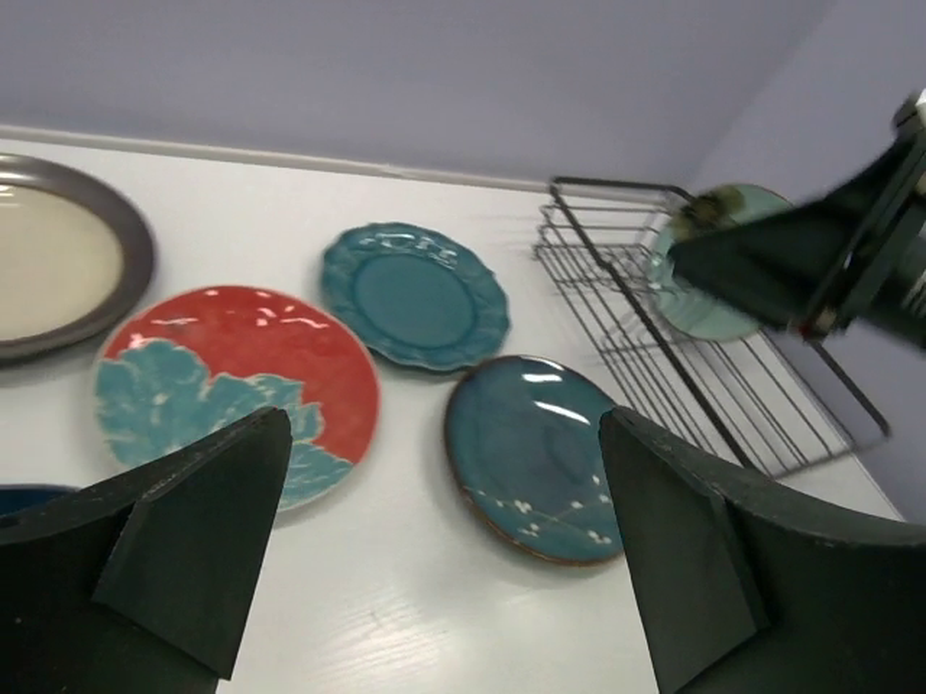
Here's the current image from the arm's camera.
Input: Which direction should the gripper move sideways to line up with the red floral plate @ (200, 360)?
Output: left
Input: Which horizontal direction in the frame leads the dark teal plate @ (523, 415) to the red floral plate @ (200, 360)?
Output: left
